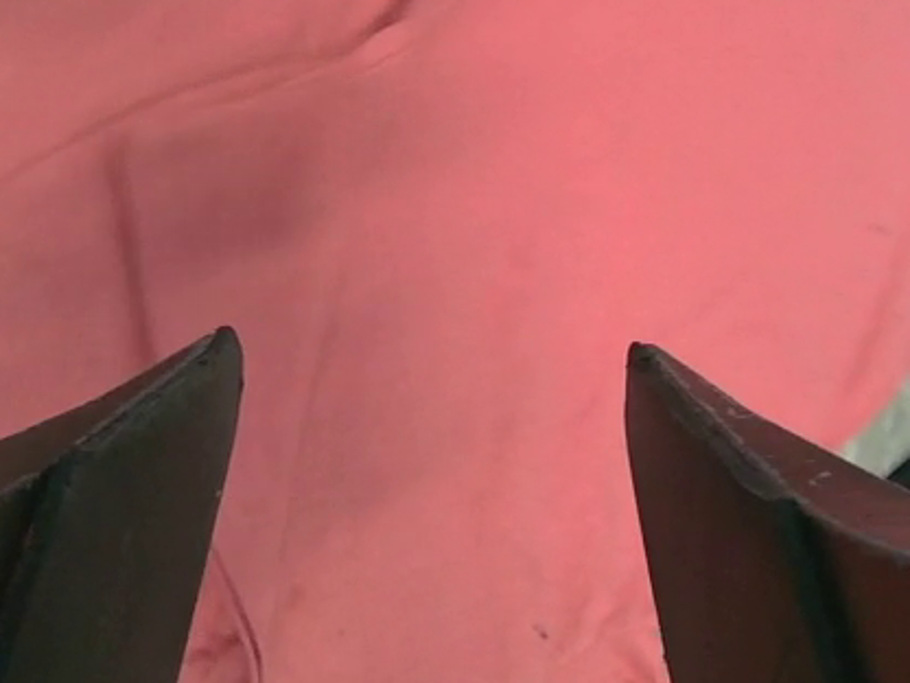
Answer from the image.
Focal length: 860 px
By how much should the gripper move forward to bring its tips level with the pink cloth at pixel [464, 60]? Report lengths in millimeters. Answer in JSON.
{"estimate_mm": 178}
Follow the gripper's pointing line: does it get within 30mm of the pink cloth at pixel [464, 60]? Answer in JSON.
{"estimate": false}
